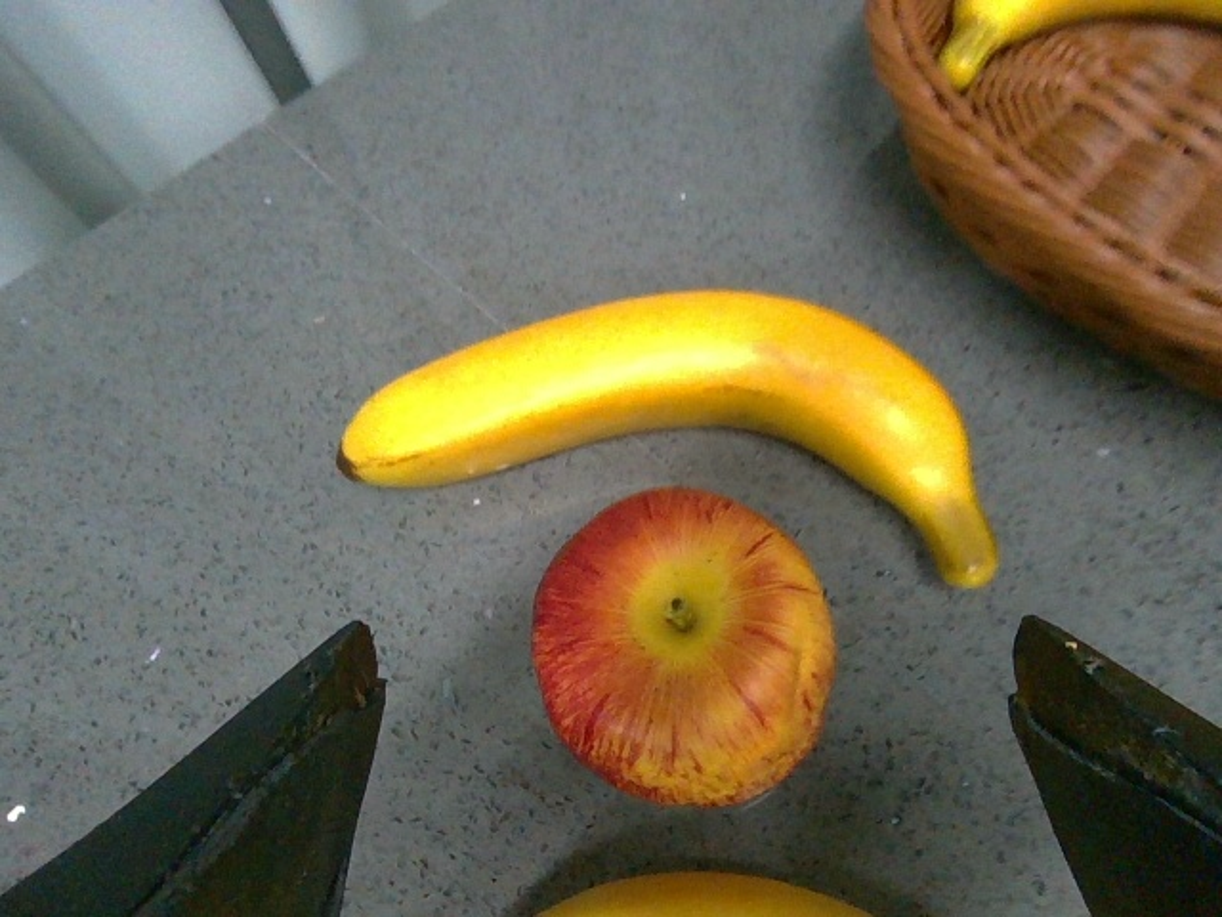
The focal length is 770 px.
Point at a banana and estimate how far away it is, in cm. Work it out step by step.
Location: (791, 371)
Edges: (428, 365), (968, 458)
Size in pixels = √((968 − 428)² + (458 − 365)²) = 548 px
True size ≈ 15.6 cm
Depth = focal length × true size ÷ size in pixels = 770 × 15.6 ÷ 548 = 21.9 cm
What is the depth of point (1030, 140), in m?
0.274
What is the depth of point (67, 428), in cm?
28.2
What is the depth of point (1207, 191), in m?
0.256
